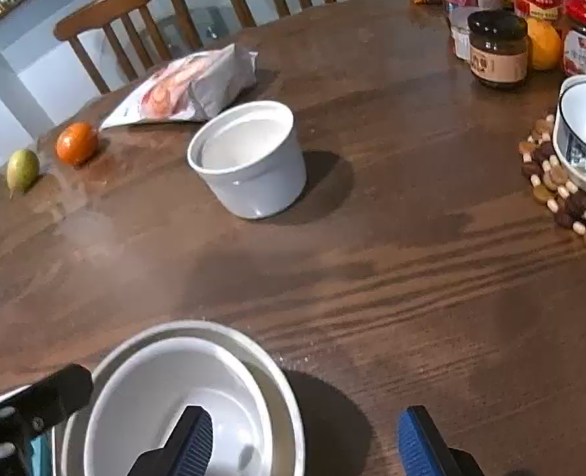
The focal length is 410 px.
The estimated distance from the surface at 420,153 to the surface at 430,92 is 100mm.
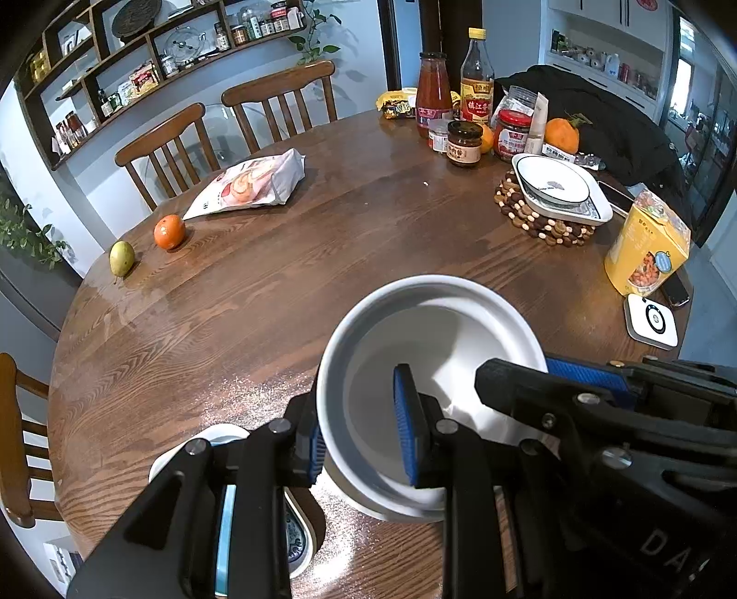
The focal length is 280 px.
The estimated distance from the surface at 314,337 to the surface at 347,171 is 314mm.
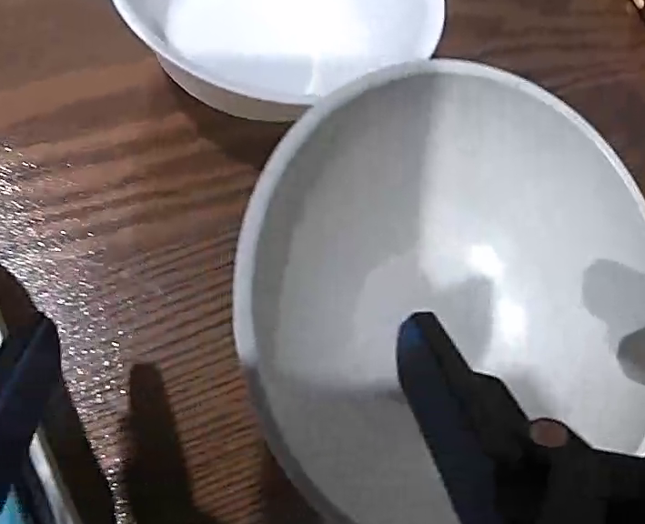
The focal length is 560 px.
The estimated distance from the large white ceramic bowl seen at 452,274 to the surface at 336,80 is 85mm.
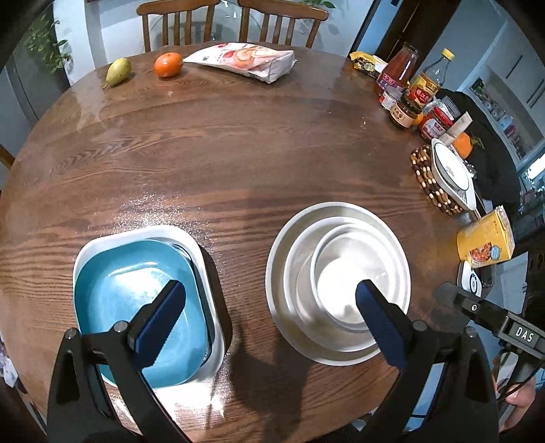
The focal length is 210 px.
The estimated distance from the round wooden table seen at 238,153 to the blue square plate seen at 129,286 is 203mm.
